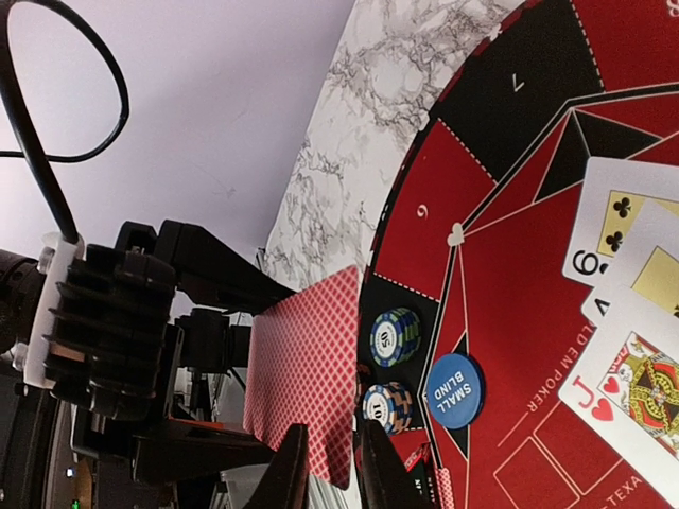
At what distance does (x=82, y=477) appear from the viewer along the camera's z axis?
2.89 m

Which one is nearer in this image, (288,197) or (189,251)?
(189,251)

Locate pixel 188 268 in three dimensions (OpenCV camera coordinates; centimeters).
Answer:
(-5.8, 0.7, 14.1)

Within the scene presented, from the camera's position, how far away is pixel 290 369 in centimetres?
13.0

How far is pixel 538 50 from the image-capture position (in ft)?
0.60

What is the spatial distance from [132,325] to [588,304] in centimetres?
18.0

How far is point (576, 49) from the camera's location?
0.16 metres

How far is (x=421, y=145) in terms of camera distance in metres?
0.28

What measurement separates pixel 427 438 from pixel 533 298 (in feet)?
0.40

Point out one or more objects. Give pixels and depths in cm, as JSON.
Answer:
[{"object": "blue small-blind disc", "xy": [454, 390], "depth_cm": 20.7}]

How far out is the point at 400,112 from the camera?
0.32m

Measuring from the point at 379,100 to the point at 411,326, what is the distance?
0.24 m

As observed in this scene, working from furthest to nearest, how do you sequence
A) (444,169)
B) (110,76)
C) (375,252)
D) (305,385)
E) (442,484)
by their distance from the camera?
1. (110,76)
2. (375,252)
3. (444,169)
4. (442,484)
5. (305,385)

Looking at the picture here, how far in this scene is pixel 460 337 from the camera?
21.7 centimetres

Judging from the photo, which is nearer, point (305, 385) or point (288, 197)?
point (305, 385)

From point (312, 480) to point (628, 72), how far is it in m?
0.45

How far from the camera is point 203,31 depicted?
1.480ft

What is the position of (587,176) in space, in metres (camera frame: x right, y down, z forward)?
(0.130, -0.038, 0.152)
